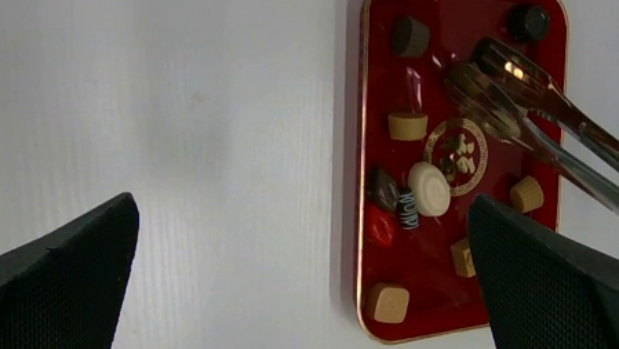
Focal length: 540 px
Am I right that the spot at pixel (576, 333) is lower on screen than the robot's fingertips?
Yes.
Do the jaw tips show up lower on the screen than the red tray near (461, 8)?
Yes.
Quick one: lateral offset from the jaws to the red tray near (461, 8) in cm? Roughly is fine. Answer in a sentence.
The side offset from the fingertips to the red tray works out to 11 cm right.
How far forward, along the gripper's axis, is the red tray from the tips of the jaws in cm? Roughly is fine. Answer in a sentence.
Ignoring sideways offset, the red tray is ahead of the fingertips along the gripper's axis by 22 cm.
